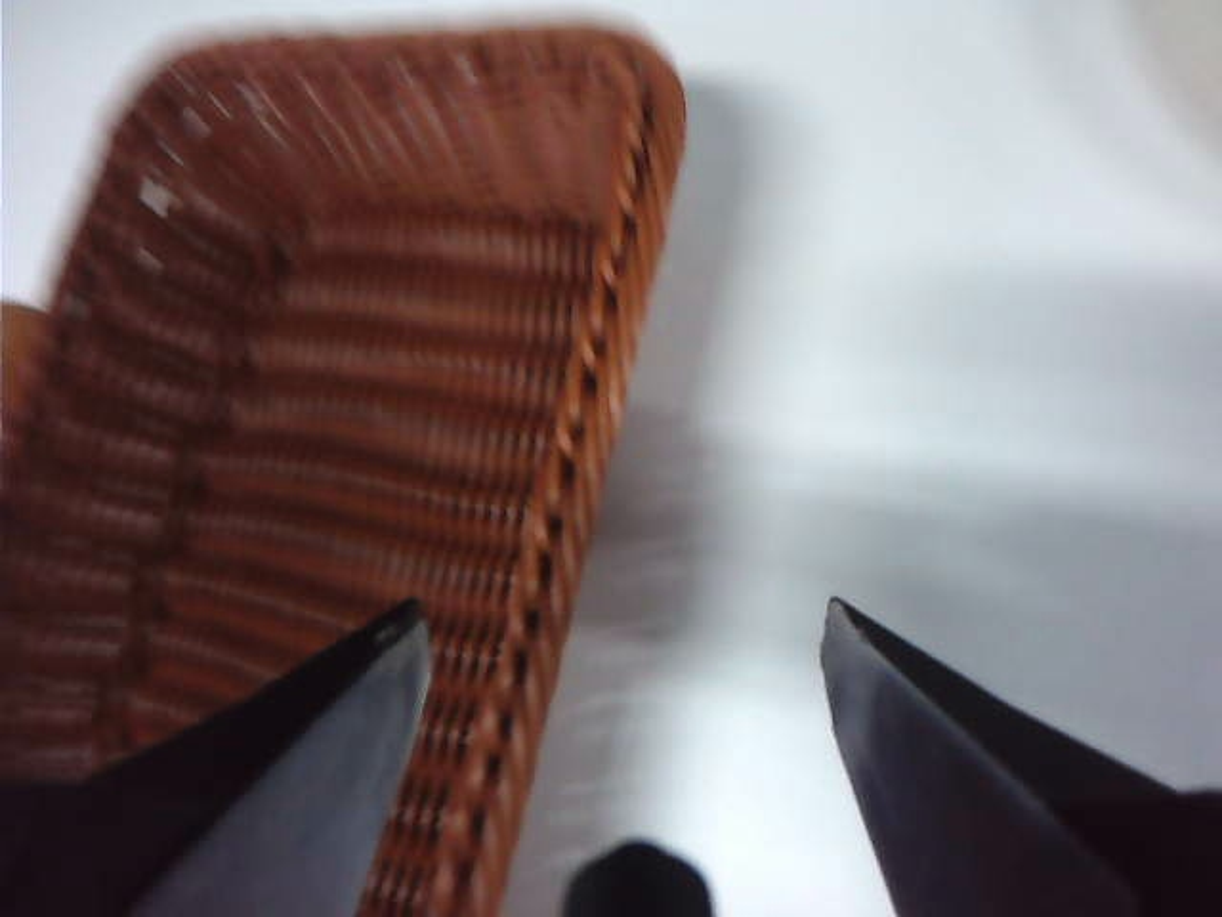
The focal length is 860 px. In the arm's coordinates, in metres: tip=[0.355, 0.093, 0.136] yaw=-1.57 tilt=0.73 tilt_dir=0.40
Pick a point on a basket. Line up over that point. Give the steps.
Basket: pixel (325, 377)
Where the gripper would land: (751, 662)
Error right in the picture ≈ -0.142 m
Error up in the picture ≈ 0.096 m
Picture right, in the arm's axes = (cos(yaw), sin(yaw)) = (cos(-1.57), sin(-1.57)) = (0.001, -1.000)
Picture up, in the arm's axes = (-sin(yaw), cos(yaw)) = (1.000, 0.001)
Move = error right · picture right + error up · picture up = -0.142 · (0.001, -1.000) + 0.096 · (1.000, 0.001) = (0.096, 0.142) m
New position = tip + move = (0.355, 0.093) + (0.096, 0.142) = (0.451, 0.235) m
Distance to move = √(0.096² + 0.142²) = 0.171 m
Lined up to begin with (within 0.02 m)? 0.171 ≥ 0.02, so no
